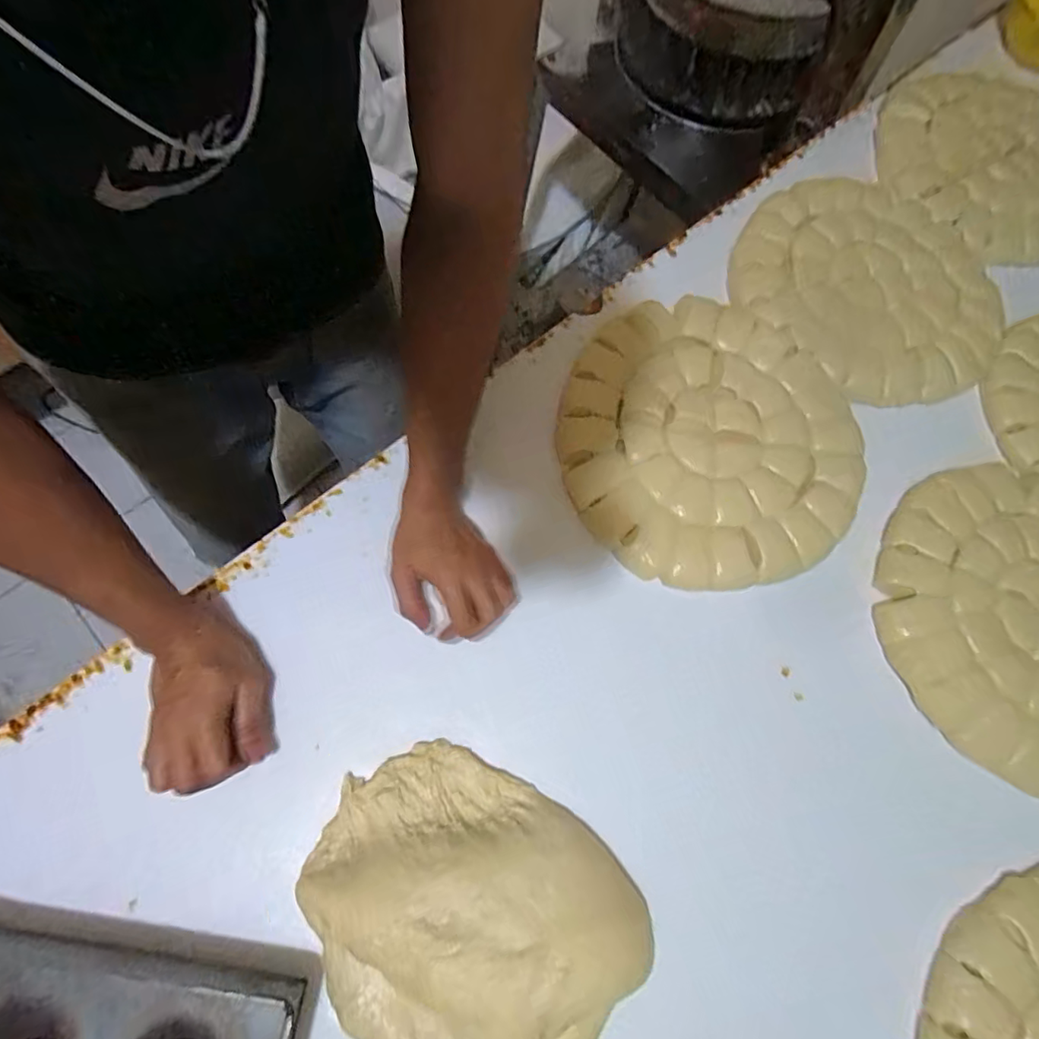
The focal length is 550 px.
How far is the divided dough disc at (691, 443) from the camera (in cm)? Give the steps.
Edge pixels: (555, 443), (863, 443)
True span: about 33.0 cm
Span in pixels = 863 - 555 = 308 px
Depth = focal length * true span / span in pixels = 550 * 33.0 / 308 = 58.9 cm
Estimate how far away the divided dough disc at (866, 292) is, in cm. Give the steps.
Edge pixels: (763, 202), (981, 378)
True span: about 33.2 cm
Span in pixels = sqrt((981 - 763)^2 + (378 - 202)^2) = 280 px
Depth = focal length * true span / span in pixels = 550 * 33.2 / 280 = 65.2 cm
